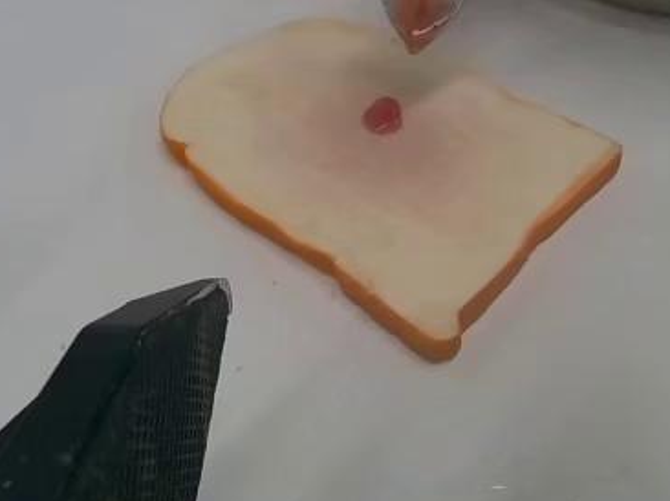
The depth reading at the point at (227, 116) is 24.2 cm.
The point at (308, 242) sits 20.6 cm from the camera.
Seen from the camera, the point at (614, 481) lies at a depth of 16.4 cm.
